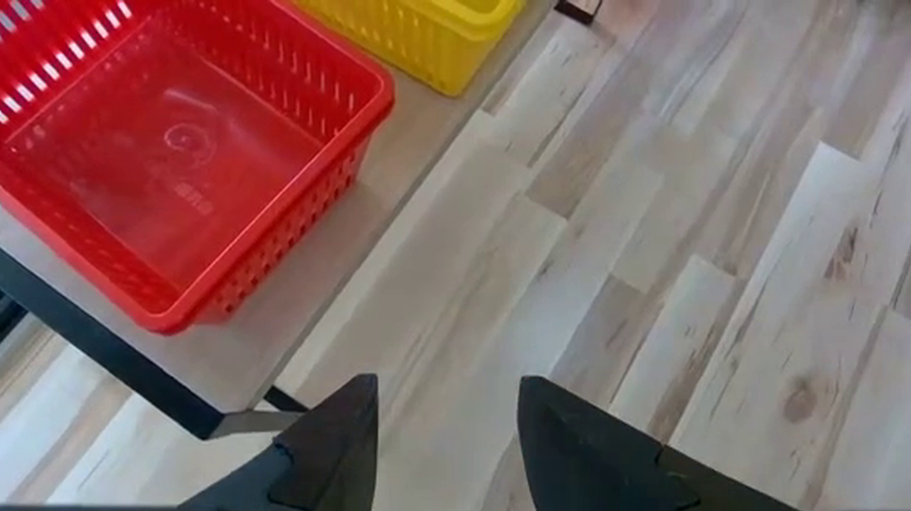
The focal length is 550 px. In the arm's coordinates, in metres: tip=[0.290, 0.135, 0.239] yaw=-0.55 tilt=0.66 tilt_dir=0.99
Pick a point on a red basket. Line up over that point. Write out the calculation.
Red basket: pixel (155, 152)
Spot straight below the gripper: (417, 458)
Error right in the picture ~ -0.121 m
Error up in the picture ~ 0.124 m
Picture right, in the arm's axes = (cos(yaw), sin(yaw)) = (cos(-0.55), sin(-0.55)) = (0.853, -0.523)
Picture up, in the arm's axes = (-sin(yaw), cos(yaw)) = (0.523, 0.853)
Move = error right * picture right + error up * picture up = -0.121 * (0.853, -0.523) + 0.124 * (0.523, 0.853) = (-0.038, 0.169) m
Goal = tip + move = (0.290, 0.135) + (-0.038, 0.169) = (0.252, 0.304) m
Length of the move = sqrt((-0.038)**2 + 0.169**2) = 0.173 m
Already lined up (within 0.02 m)? 0.173 >= 0.02, so no
